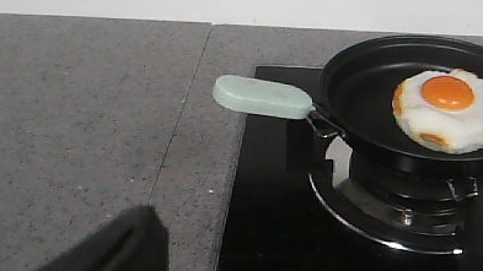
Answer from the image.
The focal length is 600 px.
> real length of the pale green handle at pixel (246, 95)?
6.5 centimetres
> Estimate how far from the lens the pale green handle at pixel (246, 95) is.
37.0 centimetres
> how far away is the pan at pixel (360, 79) from the camera in this shot
48.0 centimetres
> Let me know the depth of the egg at pixel (450, 112).
43.7 centimetres
